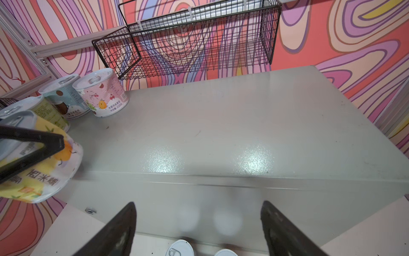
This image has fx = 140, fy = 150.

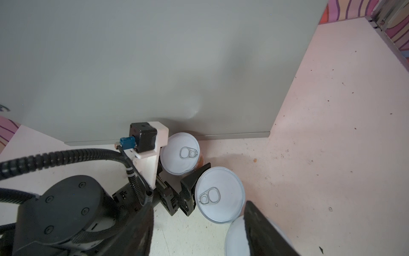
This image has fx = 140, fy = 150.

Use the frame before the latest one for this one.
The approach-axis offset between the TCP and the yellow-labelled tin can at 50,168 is 55 mm.
